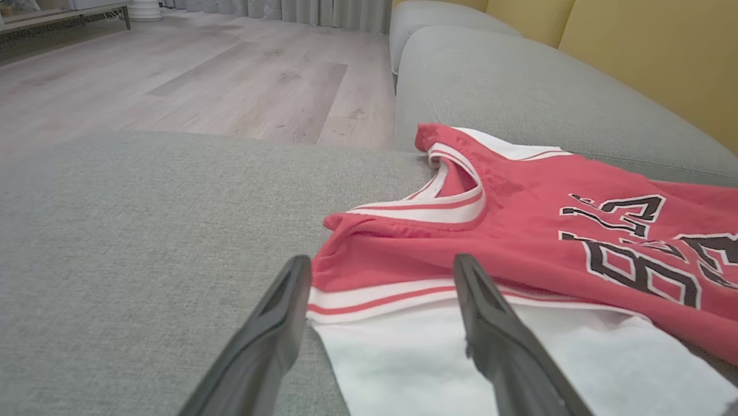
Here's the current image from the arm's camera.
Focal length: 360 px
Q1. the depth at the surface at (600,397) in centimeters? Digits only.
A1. 12.6

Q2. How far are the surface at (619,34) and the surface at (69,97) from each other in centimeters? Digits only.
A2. 189.1

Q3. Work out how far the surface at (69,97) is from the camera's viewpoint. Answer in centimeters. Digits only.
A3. 136.3

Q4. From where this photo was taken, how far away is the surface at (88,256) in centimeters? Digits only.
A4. 19.1

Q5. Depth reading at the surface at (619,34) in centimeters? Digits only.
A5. 105.2

